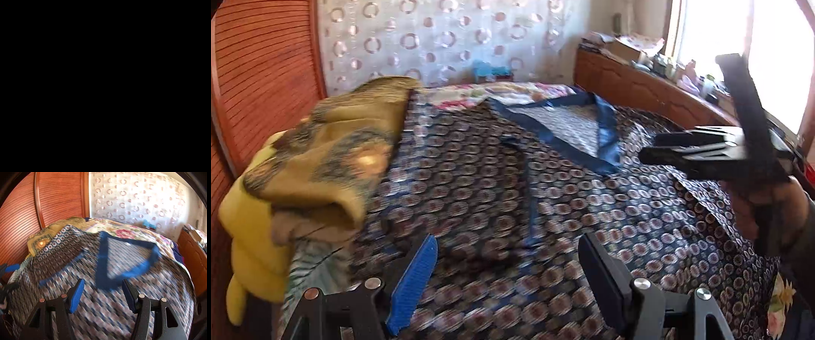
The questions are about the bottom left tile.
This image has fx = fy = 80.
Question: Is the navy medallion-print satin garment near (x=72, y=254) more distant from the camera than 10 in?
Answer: No

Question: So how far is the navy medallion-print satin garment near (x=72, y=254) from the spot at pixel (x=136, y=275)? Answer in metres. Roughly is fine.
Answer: My estimate is 0.16 m.

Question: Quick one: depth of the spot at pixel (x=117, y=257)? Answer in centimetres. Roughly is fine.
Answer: The depth is 20 cm.

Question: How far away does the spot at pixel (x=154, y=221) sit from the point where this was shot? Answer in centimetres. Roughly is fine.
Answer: It's about 136 cm away.

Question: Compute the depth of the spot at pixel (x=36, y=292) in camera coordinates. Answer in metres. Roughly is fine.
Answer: Approximately 0.12 m.

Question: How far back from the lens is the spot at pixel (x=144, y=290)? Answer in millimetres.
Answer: 126 mm from the camera.

